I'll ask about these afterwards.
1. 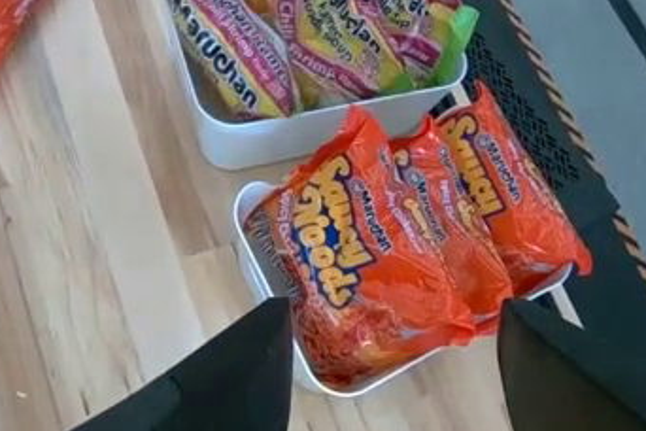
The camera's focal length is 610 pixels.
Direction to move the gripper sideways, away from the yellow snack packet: left.
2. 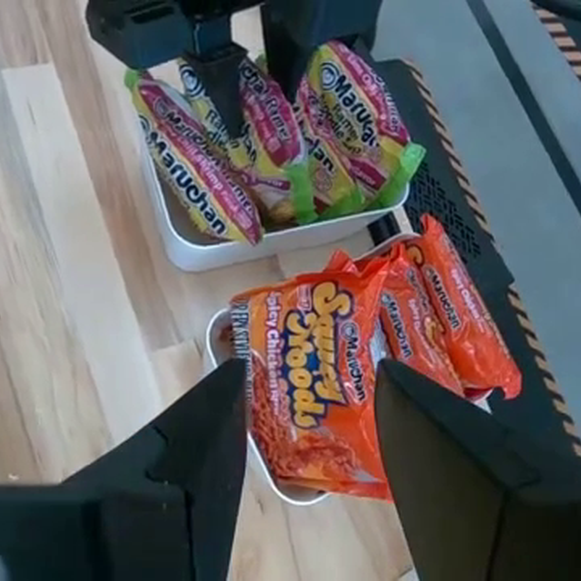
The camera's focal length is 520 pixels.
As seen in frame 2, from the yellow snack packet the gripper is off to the right.
